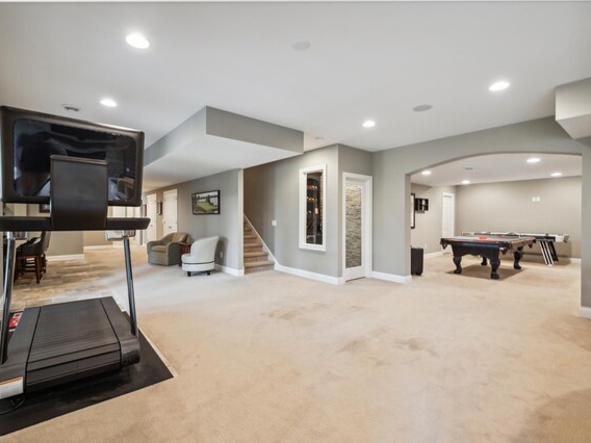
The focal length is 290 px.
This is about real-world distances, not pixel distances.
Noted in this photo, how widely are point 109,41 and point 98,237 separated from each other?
1092 cm

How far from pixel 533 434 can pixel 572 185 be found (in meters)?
9.59

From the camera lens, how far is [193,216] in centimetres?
788

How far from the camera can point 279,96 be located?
326cm

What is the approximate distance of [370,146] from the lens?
5.50 metres

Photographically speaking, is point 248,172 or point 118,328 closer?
point 118,328

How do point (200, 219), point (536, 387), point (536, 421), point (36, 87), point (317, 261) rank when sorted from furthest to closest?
point (200, 219), point (317, 261), point (36, 87), point (536, 387), point (536, 421)

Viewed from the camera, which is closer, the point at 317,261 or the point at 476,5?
the point at 476,5

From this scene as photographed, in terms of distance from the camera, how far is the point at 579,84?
2.93 metres

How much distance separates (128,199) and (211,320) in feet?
5.81

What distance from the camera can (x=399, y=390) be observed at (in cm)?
210

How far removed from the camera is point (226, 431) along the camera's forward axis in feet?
5.52

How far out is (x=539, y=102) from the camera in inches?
135

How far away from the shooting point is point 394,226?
5.60m

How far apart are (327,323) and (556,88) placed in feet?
11.3

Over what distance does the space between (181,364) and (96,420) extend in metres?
0.73

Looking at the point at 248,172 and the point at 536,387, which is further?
the point at 248,172

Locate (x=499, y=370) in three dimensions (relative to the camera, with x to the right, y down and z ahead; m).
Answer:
(1.64, 1.20, 2.39)

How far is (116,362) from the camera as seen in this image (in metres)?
2.15

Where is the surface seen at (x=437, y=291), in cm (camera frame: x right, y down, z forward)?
(235, 116, 491)

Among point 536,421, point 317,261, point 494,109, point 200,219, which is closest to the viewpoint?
point 536,421

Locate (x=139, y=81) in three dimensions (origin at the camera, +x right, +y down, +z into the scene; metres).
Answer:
(-1.57, -1.41, 2.88)

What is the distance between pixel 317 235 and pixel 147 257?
5.67m
